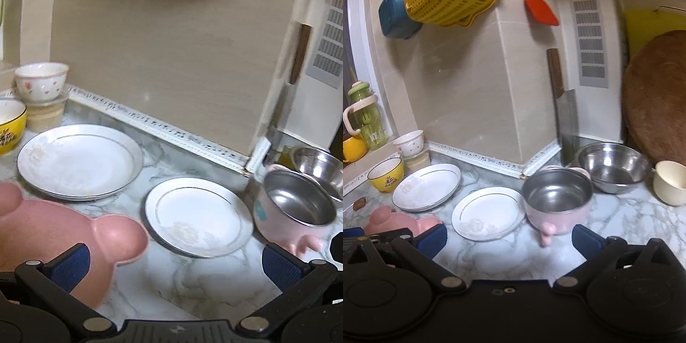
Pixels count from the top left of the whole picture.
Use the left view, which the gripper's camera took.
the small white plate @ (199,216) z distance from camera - 0.39 metres
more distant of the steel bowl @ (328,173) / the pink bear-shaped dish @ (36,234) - the steel bowl
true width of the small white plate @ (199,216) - 0.16 metres
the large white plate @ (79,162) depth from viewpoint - 0.44 metres
